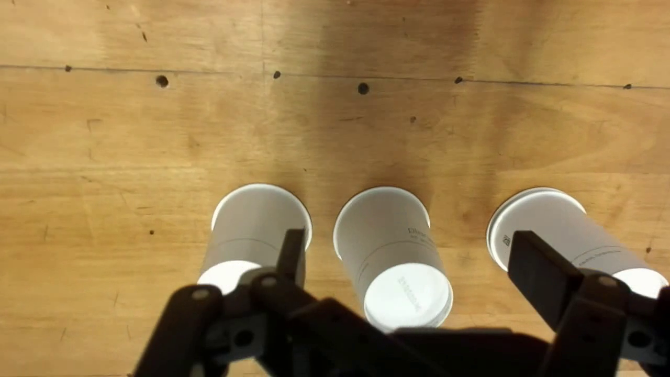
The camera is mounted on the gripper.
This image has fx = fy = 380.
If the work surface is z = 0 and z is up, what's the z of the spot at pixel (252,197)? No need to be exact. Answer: 18 mm.
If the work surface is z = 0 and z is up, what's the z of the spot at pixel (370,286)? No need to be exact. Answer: 105 mm.
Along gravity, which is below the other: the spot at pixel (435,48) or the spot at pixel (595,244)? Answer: The spot at pixel (435,48).
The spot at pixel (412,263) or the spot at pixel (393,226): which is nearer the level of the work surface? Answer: The spot at pixel (393,226).
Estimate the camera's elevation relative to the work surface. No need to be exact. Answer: 318 mm.
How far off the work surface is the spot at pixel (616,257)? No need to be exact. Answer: 104 mm.
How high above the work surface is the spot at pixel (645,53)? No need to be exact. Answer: 0 mm.
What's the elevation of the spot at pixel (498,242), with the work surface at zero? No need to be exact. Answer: 18 mm.
